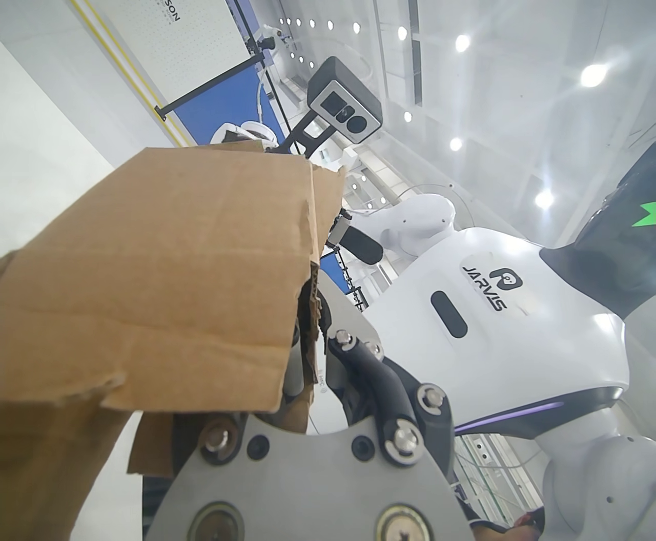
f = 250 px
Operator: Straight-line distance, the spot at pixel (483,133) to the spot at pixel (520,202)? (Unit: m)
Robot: 1.29
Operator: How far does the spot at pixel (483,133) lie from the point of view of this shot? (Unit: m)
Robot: 3.86
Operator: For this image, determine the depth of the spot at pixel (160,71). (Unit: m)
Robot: 2.10
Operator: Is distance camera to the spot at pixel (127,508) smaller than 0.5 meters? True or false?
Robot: true
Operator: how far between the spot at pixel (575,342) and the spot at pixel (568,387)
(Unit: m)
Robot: 0.05
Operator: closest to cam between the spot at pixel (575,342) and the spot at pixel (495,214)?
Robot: spot at pixel (575,342)
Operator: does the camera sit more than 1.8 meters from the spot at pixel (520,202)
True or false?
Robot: true
